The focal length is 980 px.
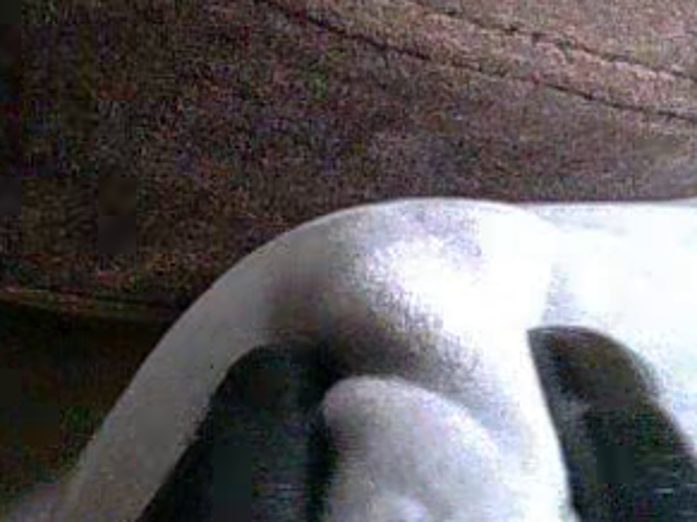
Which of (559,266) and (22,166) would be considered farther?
(22,166)

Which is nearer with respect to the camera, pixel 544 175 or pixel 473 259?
pixel 473 259

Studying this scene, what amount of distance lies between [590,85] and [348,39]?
0.044 metres

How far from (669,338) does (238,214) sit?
10.3cm

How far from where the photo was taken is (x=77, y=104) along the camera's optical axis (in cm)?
15.7

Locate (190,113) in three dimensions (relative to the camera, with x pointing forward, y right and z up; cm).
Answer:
(16.0, -2.6, 2.4)

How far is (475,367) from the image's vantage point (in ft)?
0.243

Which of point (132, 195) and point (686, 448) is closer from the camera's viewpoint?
point (686, 448)

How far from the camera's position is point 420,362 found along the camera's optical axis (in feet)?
0.248

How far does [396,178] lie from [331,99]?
0.096 ft

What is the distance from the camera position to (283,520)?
6.4cm

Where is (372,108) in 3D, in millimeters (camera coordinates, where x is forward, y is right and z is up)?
(160, 4, 24)

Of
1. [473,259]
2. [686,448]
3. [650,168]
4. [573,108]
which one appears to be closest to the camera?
[686,448]

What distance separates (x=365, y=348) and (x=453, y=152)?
9.9cm

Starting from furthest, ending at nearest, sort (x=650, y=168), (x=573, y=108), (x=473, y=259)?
(x=650, y=168) → (x=573, y=108) → (x=473, y=259)

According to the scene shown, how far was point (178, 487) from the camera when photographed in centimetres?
6.8

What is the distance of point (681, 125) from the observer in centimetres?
18.0

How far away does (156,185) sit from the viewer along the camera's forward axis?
182 millimetres

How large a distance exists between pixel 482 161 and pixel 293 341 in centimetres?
9.9

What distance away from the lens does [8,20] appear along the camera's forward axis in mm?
138

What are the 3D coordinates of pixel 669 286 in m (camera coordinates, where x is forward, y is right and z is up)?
(0.124, 0.040, -0.003)

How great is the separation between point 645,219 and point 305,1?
6.4 centimetres

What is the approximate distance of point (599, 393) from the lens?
77 millimetres
